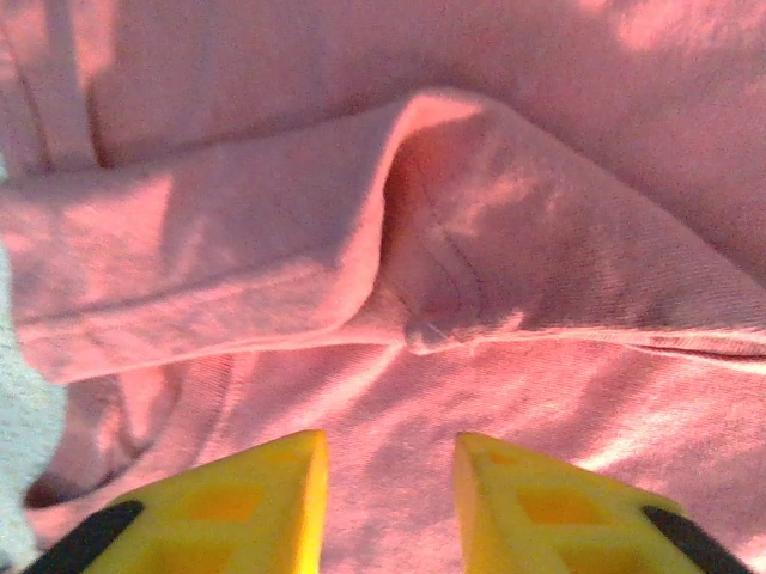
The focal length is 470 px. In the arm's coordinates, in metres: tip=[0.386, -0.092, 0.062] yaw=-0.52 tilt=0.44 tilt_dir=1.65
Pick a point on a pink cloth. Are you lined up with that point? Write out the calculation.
Pink cloth: pixel (395, 226)
Spot straight below the gripper: (431, 383)
Offset right in the picture ≈ -0.008 m
Offset up in the picture ≈ 0.047 m
Picture right, in the arm's axes = (cos(yaw), sin(yaw)) = (cos(-0.52), sin(-0.52)) = (0.868, -0.497)
Picture up, in the arm's axes = (-sin(yaw), cos(yaw)) = (0.497, 0.868)
Move = offset right * picture right + offset up * picture up = -0.008 * (0.868, -0.497) + 0.047 * (0.497, 0.868) = (0.016, 0.045) m
Goal = tip + move = (0.386, -0.092) + (0.016, 0.045) = (0.402, -0.047) m
Distance to move = sqrt(0.016^2 + 0.045^2) = 0.048 m
Lined up (within 0.02 m)? 0.048 >= 0.02, so no
